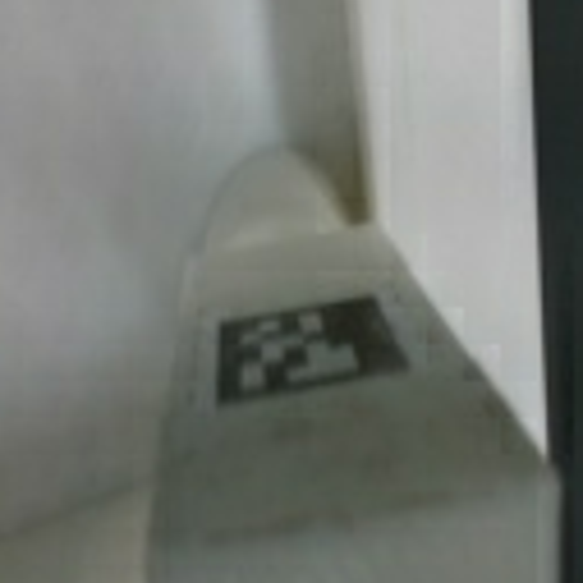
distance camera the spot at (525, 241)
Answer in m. I'd say 0.13 metres.
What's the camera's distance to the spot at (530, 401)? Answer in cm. Depth: 13 centimetres.
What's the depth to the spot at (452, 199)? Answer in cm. The camera is 12 centimetres from the spot at (452, 199).
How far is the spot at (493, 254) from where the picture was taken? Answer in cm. Maybe 13 centimetres.
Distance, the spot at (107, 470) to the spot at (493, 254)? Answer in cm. I'd say 9 centimetres.
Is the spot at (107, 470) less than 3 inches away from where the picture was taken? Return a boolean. false
